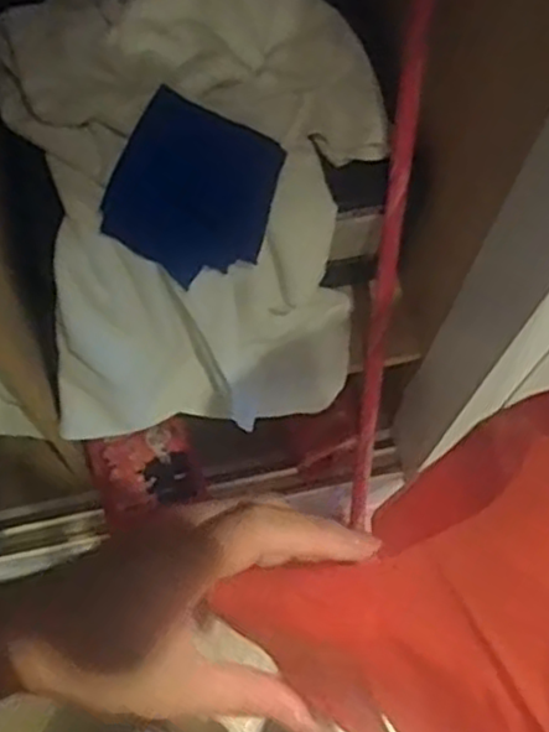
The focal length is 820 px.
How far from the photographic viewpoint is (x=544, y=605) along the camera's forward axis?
237mm

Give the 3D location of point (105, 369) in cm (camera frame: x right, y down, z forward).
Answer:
(-18.7, 0.4, 91.4)

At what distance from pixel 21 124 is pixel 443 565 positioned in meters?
0.734

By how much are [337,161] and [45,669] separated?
66.6 centimetres

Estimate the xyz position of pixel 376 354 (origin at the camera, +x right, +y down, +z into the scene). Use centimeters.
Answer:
(12.0, -1.4, 96.3)

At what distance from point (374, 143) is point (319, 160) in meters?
0.061

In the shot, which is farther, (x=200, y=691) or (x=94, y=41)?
(x=94, y=41)

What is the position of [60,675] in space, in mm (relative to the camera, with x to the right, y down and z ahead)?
(-78, 112, 299)

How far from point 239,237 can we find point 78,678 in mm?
559

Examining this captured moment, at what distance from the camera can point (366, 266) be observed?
976 mm

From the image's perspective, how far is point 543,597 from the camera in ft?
0.776

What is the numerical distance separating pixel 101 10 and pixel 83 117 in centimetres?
11.0

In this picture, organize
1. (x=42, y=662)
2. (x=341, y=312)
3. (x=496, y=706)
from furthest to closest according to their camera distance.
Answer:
(x=341, y=312) > (x=42, y=662) > (x=496, y=706)

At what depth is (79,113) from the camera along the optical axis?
2.714 ft

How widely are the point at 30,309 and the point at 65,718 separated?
66.3cm

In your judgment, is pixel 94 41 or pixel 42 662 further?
pixel 94 41

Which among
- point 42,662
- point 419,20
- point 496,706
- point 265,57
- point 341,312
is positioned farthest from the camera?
point 341,312

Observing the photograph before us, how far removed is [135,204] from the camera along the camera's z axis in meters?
0.778

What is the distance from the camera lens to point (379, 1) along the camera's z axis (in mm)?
955

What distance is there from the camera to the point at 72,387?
3.043 feet

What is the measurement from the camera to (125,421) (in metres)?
0.970

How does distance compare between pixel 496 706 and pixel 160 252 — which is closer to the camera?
pixel 496 706

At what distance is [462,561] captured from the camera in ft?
0.842
